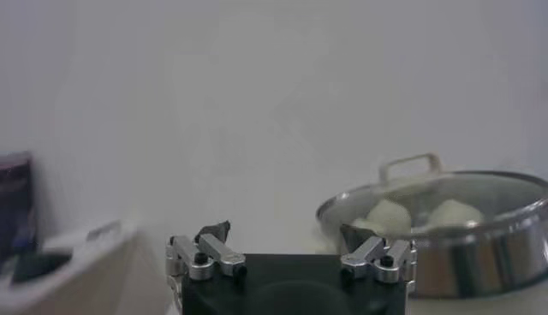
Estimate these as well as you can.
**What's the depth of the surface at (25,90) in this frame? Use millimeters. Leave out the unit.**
768

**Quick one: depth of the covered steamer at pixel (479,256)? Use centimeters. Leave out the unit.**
29.3

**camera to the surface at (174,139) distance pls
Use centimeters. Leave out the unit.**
75.7

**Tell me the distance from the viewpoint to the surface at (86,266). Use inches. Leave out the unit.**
22.0

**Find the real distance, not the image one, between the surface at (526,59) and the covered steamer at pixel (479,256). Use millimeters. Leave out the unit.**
658

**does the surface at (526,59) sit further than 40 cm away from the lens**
yep

